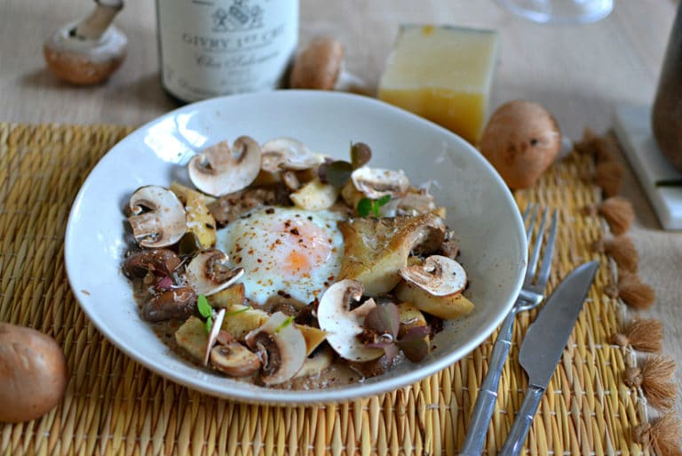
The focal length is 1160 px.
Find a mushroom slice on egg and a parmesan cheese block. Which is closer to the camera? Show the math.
Mushroom slice on egg: at (345, 320), depth ≈ 51.4 cm
Parmesan cheese block: at (442, 76), depth ≈ 68.4 cm
Depths: 51.4 < 68.4
Answer: mushroom slice on egg
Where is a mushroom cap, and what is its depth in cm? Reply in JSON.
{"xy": [520, 142], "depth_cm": 64.1}
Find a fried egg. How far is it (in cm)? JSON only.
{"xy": [284, 252], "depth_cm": 55.6}
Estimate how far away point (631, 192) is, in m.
0.677
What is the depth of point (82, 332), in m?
0.541
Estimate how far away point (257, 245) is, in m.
0.559
